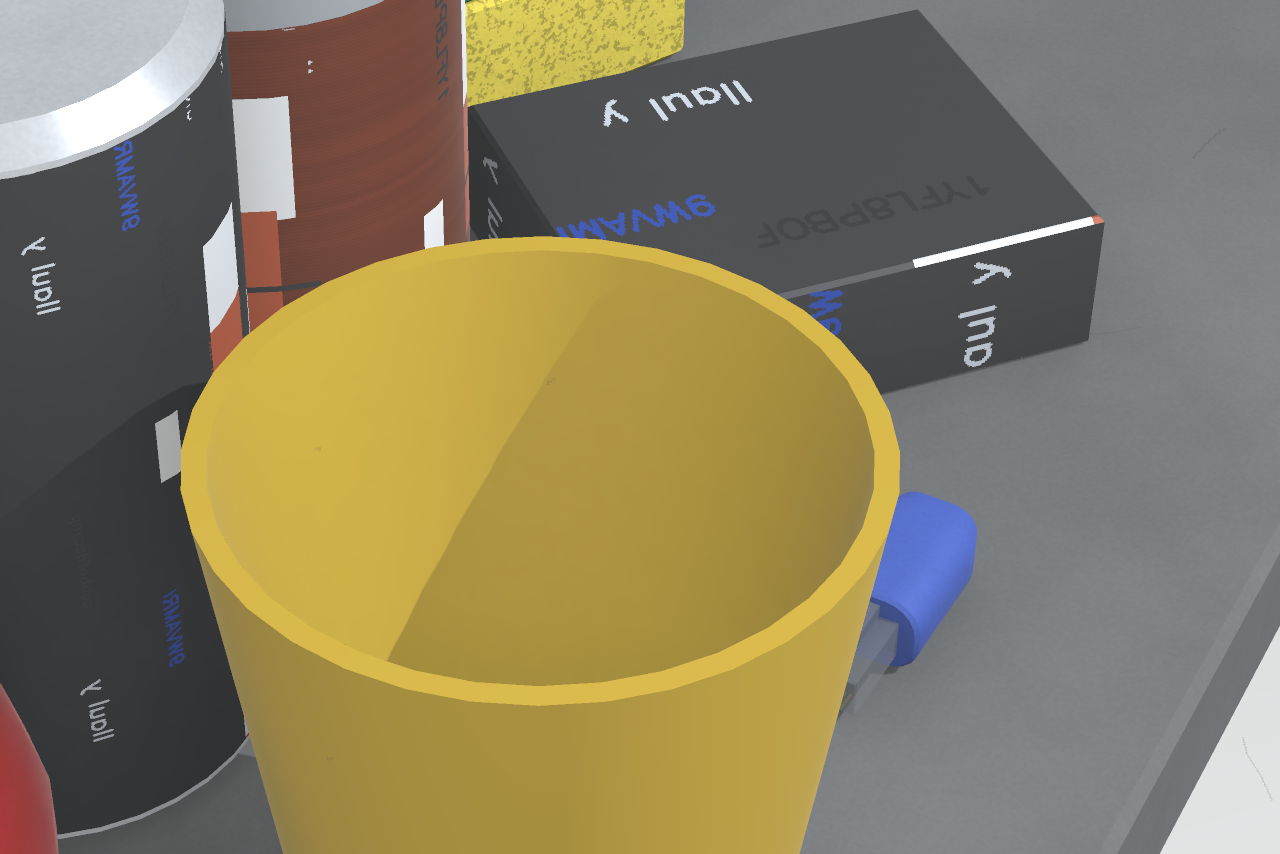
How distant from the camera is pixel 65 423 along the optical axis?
1.316ft

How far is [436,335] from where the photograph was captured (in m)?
0.41

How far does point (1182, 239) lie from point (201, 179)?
22.7 centimetres

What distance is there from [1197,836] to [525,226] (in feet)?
3.03

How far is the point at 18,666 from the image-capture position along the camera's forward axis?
16.73 inches

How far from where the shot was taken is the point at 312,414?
0.40 m

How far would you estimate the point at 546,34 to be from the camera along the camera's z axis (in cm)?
58.3

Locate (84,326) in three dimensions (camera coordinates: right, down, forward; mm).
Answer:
(-69, -12, 393)

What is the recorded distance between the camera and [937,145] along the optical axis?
54.2cm

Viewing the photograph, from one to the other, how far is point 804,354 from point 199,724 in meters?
0.11

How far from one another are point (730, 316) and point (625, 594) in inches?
1.93

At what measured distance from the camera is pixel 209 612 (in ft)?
1.44

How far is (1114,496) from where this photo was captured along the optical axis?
1.685 ft

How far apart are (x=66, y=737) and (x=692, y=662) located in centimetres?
12.3

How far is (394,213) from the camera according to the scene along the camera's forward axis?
0.49m

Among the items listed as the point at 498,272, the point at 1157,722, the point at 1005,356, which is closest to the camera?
the point at 498,272

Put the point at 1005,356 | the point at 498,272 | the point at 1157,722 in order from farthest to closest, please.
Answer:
the point at 1005,356 > the point at 1157,722 > the point at 498,272

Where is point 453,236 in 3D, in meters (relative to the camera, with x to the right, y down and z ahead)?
(-0.030, -0.031, 0.511)

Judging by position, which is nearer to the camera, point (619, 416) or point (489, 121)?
point (619, 416)

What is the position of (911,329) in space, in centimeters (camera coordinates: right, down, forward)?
(4.5, -1.6, 52.5)

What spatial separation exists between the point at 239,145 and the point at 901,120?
12.9 cm

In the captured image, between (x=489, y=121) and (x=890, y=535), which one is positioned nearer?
(x=890, y=535)

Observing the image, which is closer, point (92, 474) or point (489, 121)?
point (92, 474)
